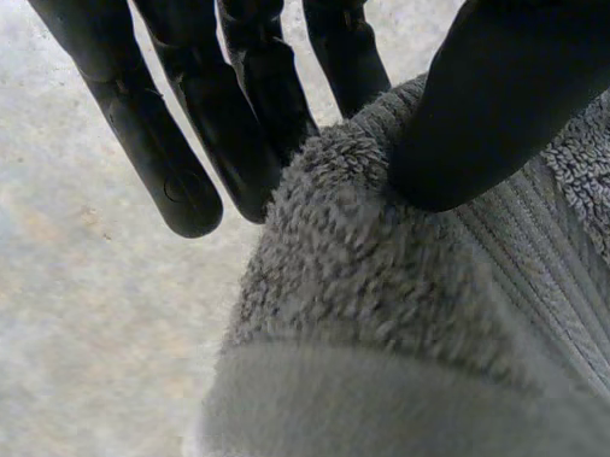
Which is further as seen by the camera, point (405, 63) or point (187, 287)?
point (405, 63)

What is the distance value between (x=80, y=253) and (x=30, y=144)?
0.160 m

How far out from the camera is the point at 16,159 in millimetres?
632

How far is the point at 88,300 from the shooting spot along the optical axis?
0.650 meters

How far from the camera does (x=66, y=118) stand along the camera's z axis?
65.3cm

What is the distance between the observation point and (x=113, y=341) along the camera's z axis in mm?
656

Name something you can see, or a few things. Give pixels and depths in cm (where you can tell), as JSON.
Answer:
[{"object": "towel", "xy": [415, 333]}, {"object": "concrete floor", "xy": [41, 345], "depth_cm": 63.1}]

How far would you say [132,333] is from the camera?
0.663 metres

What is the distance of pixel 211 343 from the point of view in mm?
694

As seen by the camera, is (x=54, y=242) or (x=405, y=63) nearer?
(x=54, y=242)

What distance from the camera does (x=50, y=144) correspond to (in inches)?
25.40

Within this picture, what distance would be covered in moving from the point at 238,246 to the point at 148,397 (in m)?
0.245

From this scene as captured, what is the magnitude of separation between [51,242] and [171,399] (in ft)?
0.892

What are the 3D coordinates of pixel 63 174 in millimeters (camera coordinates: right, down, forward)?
(-327, -74, 648)

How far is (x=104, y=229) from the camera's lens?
2.164ft

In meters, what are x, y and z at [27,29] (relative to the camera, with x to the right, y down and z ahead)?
(-0.374, -0.268, 0.644)

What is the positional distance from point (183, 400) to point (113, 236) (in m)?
0.253
